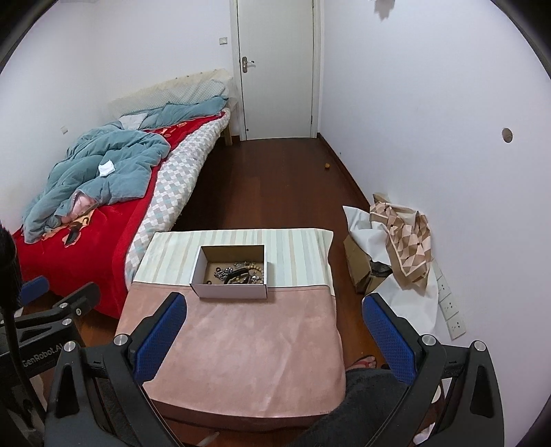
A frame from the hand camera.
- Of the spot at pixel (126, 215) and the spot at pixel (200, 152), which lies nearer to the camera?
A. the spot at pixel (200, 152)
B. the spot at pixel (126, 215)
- B.
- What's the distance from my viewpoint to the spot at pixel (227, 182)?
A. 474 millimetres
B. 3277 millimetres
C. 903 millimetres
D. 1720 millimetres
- D.
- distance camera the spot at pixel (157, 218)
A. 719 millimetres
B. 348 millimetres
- A.
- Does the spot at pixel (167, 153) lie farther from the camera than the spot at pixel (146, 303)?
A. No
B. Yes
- B.
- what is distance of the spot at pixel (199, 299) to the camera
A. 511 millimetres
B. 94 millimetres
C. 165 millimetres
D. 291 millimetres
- A.
